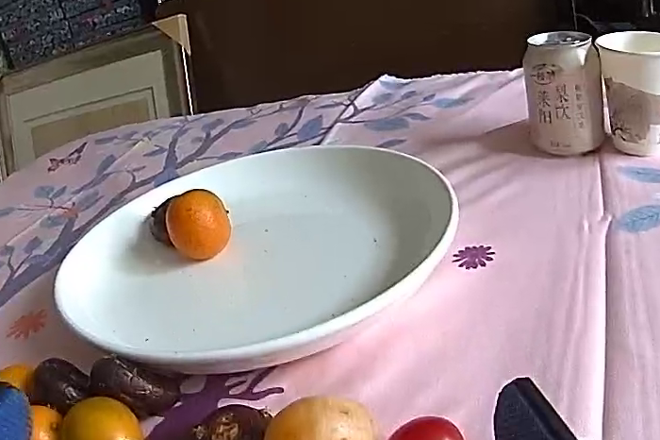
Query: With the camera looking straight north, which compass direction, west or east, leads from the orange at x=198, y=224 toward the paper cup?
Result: east
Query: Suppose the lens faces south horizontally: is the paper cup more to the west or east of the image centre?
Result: west
